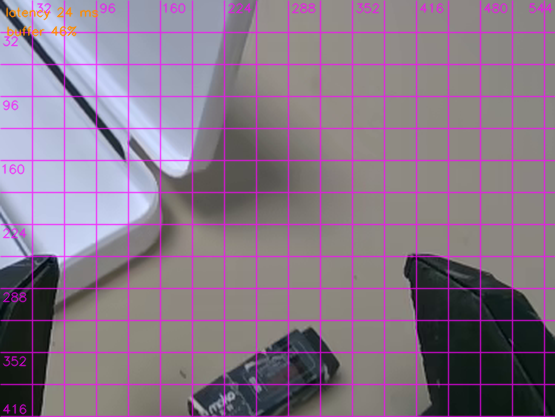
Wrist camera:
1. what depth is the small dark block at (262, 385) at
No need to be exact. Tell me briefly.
0.17 m, roughly.
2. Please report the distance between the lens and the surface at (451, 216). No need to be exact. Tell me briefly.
Depth: 0.22 m.
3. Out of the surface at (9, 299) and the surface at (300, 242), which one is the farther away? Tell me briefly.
The surface at (300, 242) is farther.
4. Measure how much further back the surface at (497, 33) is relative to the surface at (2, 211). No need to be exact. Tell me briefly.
The surface at (497, 33) is farther by 0.08 m.
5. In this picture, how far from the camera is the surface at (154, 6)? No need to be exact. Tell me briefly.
Looks like 0.18 m.
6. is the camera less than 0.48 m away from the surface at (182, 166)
Yep.
